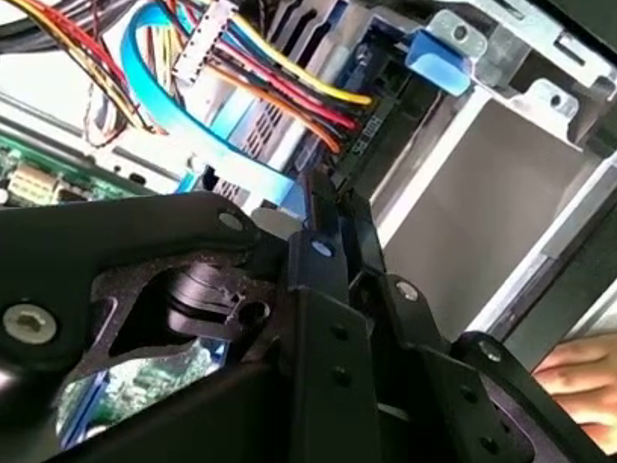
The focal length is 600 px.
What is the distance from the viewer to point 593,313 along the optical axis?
43.5 centimetres

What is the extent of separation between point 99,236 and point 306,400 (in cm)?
4.0

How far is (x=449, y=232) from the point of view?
0.861 feet

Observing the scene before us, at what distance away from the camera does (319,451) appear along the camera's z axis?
2.72 inches

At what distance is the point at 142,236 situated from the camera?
0.312 ft

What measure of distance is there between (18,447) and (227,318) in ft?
0.16

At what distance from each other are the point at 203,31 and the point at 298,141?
0.05 metres

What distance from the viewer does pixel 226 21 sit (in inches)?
5.39

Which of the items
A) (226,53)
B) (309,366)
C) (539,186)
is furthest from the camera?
(539,186)

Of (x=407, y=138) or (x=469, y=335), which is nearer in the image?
(x=469, y=335)

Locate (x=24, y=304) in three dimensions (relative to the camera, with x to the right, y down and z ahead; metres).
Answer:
(-0.035, 0.009, 0.071)

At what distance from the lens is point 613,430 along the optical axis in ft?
1.35

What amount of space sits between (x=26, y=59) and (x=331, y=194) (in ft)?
0.66

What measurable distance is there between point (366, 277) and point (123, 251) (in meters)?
0.06

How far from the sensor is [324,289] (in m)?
0.11

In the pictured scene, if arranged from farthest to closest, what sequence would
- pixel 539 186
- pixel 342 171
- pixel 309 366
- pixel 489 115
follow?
pixel 489 115 > pixel 539 186 > pixel 342 171 > pixel 309 366

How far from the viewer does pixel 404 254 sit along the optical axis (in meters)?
0.29

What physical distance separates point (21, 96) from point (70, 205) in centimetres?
22.7

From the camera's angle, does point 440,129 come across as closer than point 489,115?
Yes

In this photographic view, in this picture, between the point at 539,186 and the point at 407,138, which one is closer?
the point at 407,138

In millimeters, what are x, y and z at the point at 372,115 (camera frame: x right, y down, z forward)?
(18, -32, 166)

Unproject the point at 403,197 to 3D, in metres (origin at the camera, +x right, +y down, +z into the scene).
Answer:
(0.028, -0.010, 0.181)

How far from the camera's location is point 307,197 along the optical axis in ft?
0.50
